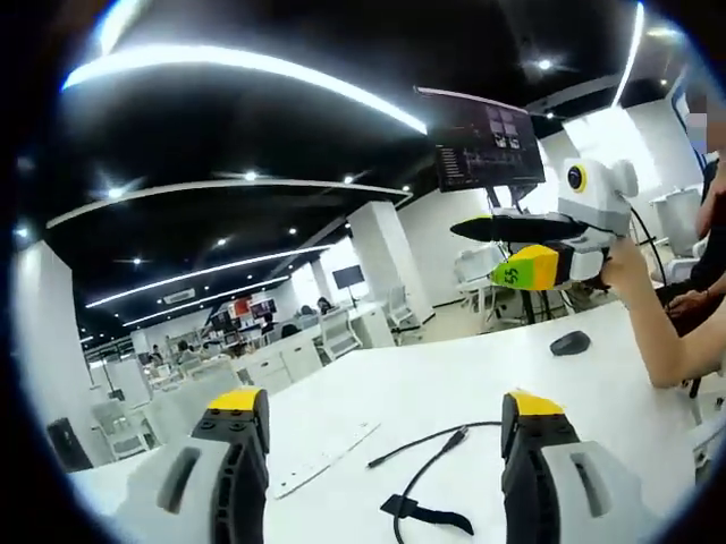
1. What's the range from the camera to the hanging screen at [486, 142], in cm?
66.5 cm
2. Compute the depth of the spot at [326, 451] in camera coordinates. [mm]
393 mm
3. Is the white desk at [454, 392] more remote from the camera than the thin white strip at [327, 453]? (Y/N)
Y
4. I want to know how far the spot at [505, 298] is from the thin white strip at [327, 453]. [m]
2.856 m
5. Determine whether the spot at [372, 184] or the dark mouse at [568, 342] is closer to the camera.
the dark mouse at [568, 342]
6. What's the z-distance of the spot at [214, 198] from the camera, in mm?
2515 mm
